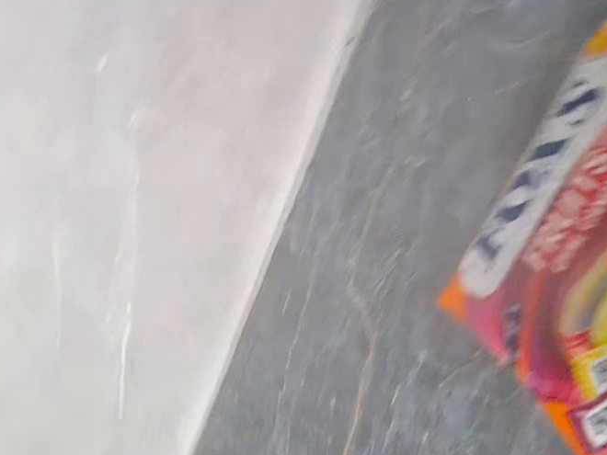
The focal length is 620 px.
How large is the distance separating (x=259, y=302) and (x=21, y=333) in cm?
17.1

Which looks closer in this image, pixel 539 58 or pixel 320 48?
pixel 539 58

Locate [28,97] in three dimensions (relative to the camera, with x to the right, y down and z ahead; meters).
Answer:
(-0.167, -0.071, 0.410)

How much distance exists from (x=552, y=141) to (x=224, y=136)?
0.273m

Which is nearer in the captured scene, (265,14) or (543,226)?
(543,226)

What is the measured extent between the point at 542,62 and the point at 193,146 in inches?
9.94

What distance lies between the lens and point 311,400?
39.1 cm

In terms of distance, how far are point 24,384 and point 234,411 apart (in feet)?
0.515

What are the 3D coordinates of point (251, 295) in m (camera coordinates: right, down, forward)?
(-0.042, 0.055, 0.506)

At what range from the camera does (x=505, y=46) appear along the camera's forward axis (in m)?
0.320

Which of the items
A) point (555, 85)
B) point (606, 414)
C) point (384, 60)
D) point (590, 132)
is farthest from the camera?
point (384, 60)

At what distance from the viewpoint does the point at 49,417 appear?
490mm

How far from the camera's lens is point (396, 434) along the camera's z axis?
317 millimetres

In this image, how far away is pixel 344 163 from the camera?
418 mm

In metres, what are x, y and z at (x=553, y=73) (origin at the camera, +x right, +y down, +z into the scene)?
(0.116, -0.065, 0.290)

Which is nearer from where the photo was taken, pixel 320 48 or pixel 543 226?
pixel 543 226

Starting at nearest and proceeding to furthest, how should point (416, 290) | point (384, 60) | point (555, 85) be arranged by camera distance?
point (555, 85), point (416, 290), point (384, 60)

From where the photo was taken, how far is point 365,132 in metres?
0.405

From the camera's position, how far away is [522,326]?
229 mm

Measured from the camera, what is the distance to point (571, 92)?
245mm

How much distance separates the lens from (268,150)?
19.07 inches

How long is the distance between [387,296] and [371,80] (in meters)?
0.139
